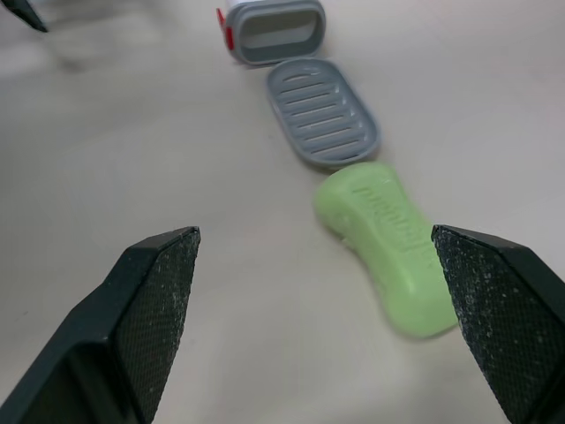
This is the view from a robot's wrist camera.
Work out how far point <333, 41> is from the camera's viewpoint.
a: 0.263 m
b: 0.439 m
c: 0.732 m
a
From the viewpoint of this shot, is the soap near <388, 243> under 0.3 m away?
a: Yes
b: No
a
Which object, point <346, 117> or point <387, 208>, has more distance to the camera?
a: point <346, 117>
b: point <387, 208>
a
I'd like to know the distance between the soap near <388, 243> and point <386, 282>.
0.016 m
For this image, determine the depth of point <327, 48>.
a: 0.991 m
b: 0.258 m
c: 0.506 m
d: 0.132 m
b
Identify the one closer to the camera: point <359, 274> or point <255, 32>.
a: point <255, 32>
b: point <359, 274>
b
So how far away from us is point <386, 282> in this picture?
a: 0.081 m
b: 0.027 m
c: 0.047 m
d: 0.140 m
d
